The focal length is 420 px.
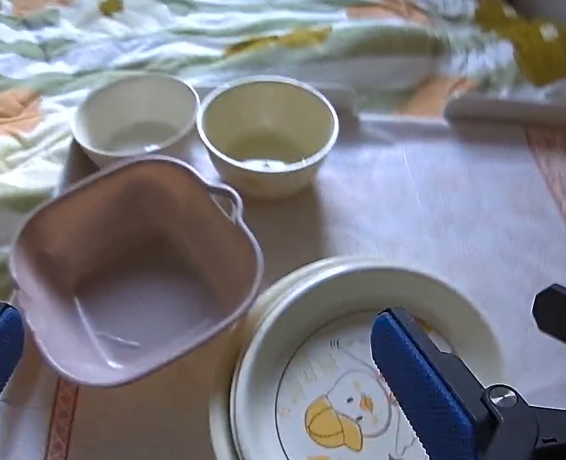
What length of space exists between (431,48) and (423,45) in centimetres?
2.6

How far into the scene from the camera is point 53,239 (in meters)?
0.270

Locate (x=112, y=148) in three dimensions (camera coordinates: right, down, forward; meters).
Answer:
(-0.161, -0.077, 0.368)

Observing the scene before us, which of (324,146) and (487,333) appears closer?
(487,333)

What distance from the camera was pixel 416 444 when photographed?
22.7 cm

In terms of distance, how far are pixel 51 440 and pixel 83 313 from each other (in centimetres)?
9.9

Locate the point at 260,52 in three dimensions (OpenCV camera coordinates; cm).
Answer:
(-3.1, -30.2, 66.6)

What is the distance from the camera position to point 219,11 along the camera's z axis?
86.8 centimetres

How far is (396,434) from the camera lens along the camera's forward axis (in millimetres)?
230

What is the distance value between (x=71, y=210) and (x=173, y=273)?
0.292ft

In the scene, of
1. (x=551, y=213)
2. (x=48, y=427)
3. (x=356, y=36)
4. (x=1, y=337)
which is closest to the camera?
(x=1, y=337)

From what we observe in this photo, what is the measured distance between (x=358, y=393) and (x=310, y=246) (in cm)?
12.6

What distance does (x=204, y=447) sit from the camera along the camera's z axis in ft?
0.775

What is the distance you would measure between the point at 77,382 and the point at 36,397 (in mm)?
83

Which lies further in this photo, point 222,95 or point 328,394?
point 222,95

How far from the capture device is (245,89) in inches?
13.80

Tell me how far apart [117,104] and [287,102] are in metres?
0.160

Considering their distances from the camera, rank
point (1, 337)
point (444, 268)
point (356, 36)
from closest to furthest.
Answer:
point (1, 337) < point (444, 268) < point (356, 36)

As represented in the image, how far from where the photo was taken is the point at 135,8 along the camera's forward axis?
2.755ft

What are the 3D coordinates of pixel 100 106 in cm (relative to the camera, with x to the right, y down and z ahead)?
(-16.7, -11.4, 34.7)

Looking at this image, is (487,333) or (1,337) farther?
(487,333)

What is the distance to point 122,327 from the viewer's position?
0.275 m

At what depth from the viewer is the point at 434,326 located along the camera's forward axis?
27.0 centimetres
